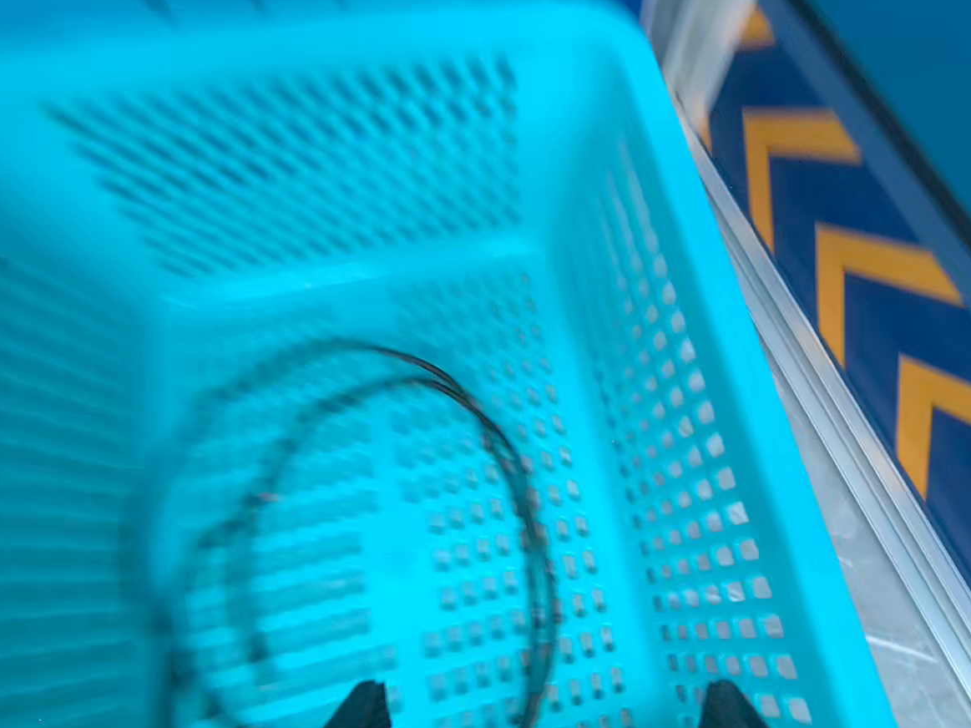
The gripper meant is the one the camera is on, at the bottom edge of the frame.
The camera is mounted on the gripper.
Q: How far laterally do the gripper fingers have to travel to be aligned with the teal basket at (96, 219)?
A: Left by 7.5 inches.
Q: Depth reading at the teal basket at (96, 219)?
A: Around 9.1 inches.
